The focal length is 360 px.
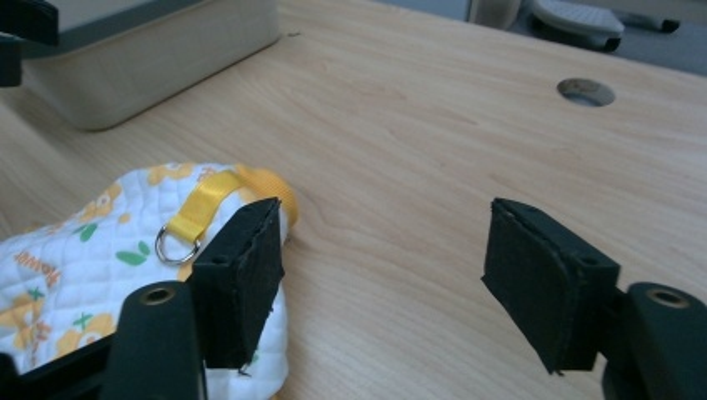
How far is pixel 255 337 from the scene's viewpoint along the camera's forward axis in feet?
0.25

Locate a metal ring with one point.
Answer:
(177, 247)

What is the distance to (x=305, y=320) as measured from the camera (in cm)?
20.0

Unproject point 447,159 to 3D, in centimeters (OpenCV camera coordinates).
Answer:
(7.4, -3.2, 28.3)

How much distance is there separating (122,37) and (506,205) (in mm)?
337

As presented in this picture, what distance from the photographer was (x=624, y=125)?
0.30m

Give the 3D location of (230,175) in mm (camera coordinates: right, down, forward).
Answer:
(-65, -13, 193)

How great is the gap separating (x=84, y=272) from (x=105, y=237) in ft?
0.06

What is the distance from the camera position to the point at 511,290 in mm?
88

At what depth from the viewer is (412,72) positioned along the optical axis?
1.230 ft

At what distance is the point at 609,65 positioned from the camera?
36.7 cm

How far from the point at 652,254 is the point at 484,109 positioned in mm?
170

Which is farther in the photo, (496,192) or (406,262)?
(496,192)

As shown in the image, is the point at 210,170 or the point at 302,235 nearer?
the point at 210,170

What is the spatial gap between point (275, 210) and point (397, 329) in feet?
0.42

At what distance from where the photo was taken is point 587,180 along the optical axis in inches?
10.26

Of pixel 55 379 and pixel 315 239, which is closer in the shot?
pixel 55 379

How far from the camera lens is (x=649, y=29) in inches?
62.20
